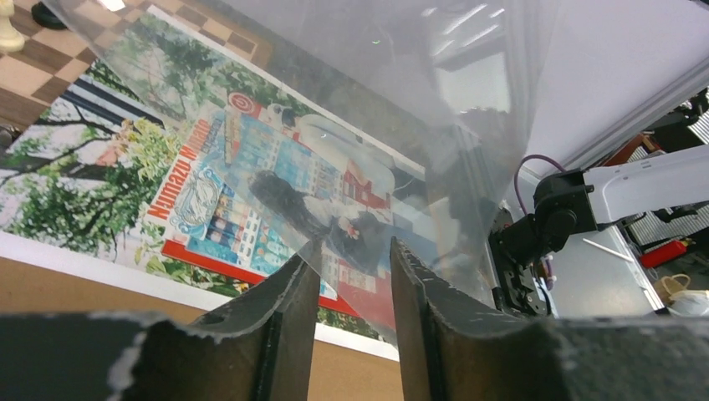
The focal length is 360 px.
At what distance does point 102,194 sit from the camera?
0.804 feet

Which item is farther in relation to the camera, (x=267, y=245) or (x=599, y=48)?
(x=599, y=48)

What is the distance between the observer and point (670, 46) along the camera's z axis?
59.4cm

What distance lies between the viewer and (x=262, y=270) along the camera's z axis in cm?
29.1

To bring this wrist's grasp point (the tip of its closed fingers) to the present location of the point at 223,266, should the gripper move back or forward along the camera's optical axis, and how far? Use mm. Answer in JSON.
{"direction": "forward", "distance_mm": 123}

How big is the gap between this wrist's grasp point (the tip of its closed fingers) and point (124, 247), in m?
0.176

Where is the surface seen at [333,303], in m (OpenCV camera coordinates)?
(-0.024, 0.089, 0.317)

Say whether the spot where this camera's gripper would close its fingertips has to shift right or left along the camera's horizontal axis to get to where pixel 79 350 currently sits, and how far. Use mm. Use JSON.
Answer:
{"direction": "left", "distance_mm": 23}

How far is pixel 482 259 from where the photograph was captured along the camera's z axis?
52.4cm

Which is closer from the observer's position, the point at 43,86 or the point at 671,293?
the point at 43,86

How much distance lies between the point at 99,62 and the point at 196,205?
0.494 ft

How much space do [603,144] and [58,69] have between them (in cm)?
84.5

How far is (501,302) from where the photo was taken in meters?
0.475

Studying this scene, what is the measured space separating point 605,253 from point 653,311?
0.138m

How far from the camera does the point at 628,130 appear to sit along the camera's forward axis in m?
0.682

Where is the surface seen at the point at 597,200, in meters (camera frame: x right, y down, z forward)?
(0.290, -0.001, 0.440)

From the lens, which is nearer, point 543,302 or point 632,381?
point 632,381

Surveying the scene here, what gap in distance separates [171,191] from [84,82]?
0.111m

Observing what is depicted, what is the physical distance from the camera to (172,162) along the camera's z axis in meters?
0.292

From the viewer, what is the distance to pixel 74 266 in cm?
21.4

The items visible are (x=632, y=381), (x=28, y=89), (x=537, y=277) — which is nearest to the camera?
(x=632, y=381)

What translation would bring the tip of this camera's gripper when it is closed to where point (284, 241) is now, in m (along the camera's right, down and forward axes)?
(-0.065, 0.016, 0.173)

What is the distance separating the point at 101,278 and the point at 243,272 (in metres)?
0.091

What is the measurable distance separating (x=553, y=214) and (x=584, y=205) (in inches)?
1.38

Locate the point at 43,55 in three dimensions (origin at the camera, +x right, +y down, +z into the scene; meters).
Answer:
(-0.256, -0.118, 0.290)

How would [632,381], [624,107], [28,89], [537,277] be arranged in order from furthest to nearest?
[624,107]
[537,277]
[28,89]
[632,381]

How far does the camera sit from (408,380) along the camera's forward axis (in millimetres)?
91
